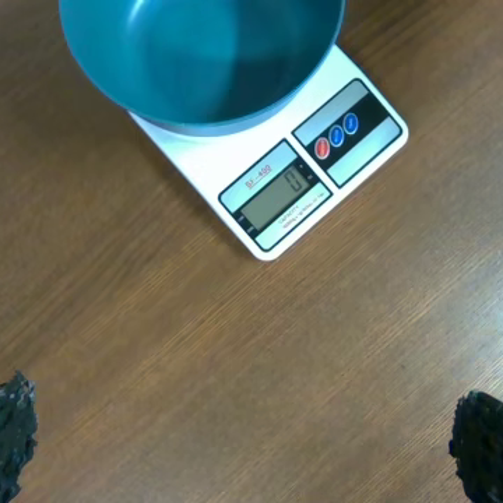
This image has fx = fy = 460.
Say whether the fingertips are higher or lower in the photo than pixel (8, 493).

Higher.

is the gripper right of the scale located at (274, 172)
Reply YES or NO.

NO.

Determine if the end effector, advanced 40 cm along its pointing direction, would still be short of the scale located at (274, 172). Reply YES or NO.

NO.

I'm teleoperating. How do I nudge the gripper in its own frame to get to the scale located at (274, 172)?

Right: 1.6 cm / down: 2.3 cm / forward: 25.6 cm.

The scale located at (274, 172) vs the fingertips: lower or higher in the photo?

Higher.

